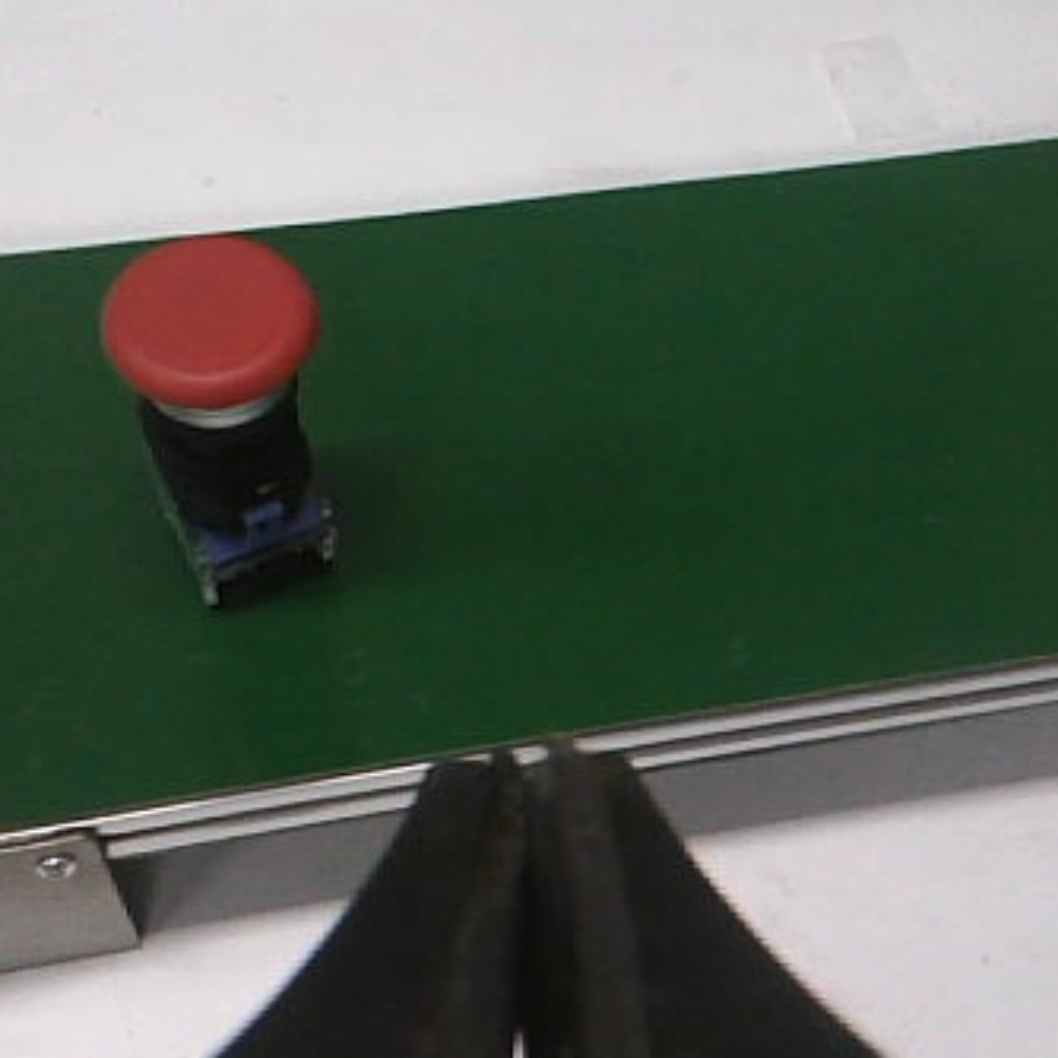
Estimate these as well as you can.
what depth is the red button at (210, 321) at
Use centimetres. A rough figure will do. 27 centimetres.
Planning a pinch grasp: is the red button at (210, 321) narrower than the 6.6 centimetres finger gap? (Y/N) Y.
